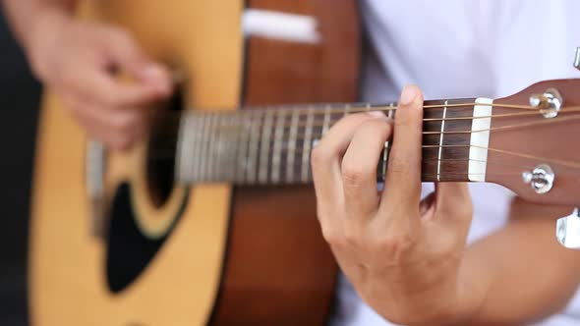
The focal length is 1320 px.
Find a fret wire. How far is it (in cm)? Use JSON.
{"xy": [441, 140], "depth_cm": 71.5}
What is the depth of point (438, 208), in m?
0.769
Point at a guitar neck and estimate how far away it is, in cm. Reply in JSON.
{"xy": [306, 126], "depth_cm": 87.5}
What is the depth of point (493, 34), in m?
0.858
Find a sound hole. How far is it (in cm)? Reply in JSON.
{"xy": [163, 149], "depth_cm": 106.2}
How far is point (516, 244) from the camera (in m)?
0.846
